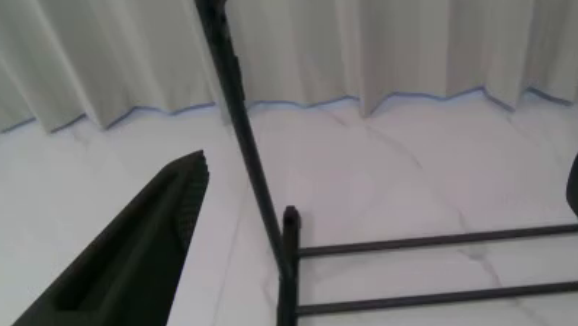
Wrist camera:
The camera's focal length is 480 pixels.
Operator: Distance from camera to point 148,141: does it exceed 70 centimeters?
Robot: Yes.
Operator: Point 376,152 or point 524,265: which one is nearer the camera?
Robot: Should be point 524,265.
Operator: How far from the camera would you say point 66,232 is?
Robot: The depth is 120.8 centimeters.
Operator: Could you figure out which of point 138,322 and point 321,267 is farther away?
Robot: Point 321,267 is more distant.
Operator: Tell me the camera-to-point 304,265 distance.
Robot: The camera is 100.6 centimeters from point 304,265.
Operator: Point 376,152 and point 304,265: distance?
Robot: It's about 40.8 centimeters.
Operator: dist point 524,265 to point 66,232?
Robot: approx 106.4 centimeters
